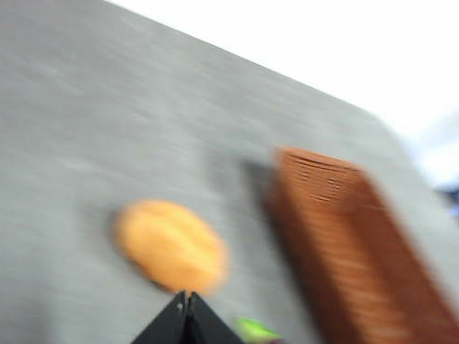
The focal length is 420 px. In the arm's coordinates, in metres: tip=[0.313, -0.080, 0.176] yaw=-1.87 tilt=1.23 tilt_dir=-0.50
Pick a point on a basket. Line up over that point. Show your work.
Basket: pixel (355, 267)
Spot straight below the gripper: below the image
Offset right in the image ≈ 0.316 m
Offset up in the image ≈ 0.260 m
Image right, in the arm's axes = (cos(yaw), sin(yaw)) = (cos(-1.87), sin(-1.87)) = (-0.295, -0.956)
Image up, in the arm's axes = (-sin(yaw), cos(yaw)) = (0.956, -0.295)
Move = offset right × image right + offset up × image up = 0.316 × (-0.295, -0.956) + 0.260 × (0.956, -0.295) = (0.155, -0.379) m
Goal = tip + move = (0.313, -0.080) + (0.155, -0.379) = (0.468, -0.459) m
Length of the move = √(0.155² + (-0.379)²) = 0.409 m
Lined up to begin with (within 0.02 m)? 0.409 ≥ 0.02, so no
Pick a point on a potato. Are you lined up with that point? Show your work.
Potato: pixel (171, 245)
Spot straight below the gripper: below the image
Offset right in the image ≈ 0.048 m
Offset up in the image ≈ 0.142 m
Image right, in the arm's axes = (cos(yaw), sin(yaw)) = (cos(-1.87), sin(-1.87)) = (-0.295, -0.956)
Image up, in the arm's axes = (-sin(yaw), cos(yaw)) = (0.956, -0.295)
Move = offset right × image right + offset up × image up = 0.048 × (-0.295, -0.956) + 0.142 × (0.956, -0.295) = (0.122, -0.088) m
Goal = tip + move = (0.313, -0.080) + (0.122, -0.088) = (0.435, -0.168) m
Length of the move = √(0.122² + (-0.088)²) = 0.150 m
Lined up (within 0.02 m)? 0.150 ≥ 0.02, so no
